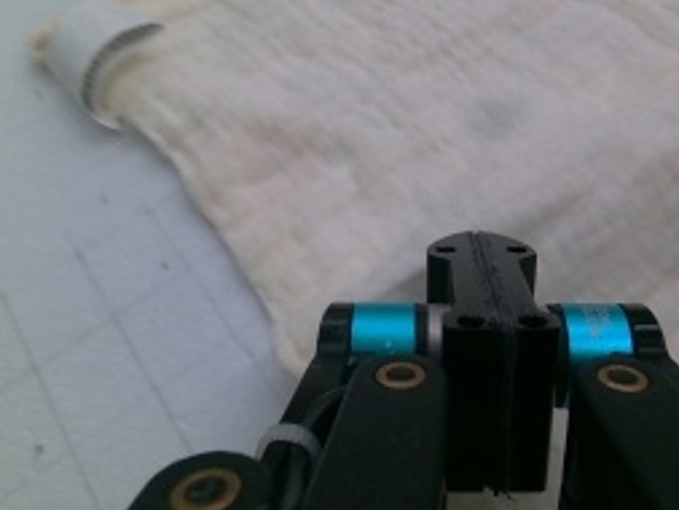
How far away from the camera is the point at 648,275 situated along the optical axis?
0.126 m

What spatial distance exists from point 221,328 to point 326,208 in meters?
0.040

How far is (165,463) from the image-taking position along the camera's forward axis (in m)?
0.124

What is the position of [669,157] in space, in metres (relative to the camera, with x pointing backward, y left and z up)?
(-0.143, -0.087, 0.026)

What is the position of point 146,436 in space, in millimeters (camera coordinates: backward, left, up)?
(-128, 40, -38)

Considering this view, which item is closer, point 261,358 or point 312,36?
point 261,358

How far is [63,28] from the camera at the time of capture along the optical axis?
204 mm

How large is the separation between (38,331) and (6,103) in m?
0.091

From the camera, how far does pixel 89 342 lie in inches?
5.68

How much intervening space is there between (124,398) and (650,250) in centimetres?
12.4

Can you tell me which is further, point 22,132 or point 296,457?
point 22,132

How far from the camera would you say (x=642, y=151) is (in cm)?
14.5

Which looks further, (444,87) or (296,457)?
(444,87)

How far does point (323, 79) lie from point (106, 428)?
0.371 ft

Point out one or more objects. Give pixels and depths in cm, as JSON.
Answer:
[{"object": "cloth", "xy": [656, 135], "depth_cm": 14.7}]

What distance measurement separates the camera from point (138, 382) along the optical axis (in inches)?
5.35

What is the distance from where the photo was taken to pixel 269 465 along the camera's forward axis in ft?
0.210

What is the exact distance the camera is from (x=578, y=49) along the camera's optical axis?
0.558 ft
